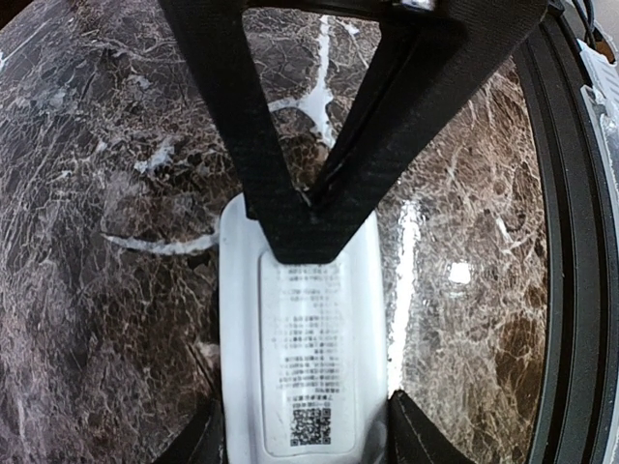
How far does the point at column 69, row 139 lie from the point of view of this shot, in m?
I'd estimate 0.123 m.

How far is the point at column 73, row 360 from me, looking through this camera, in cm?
9.6 cm, roughly.

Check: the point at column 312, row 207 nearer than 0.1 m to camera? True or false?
true

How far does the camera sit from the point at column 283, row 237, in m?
The depth is 0.075 m.

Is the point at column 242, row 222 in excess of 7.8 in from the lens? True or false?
false

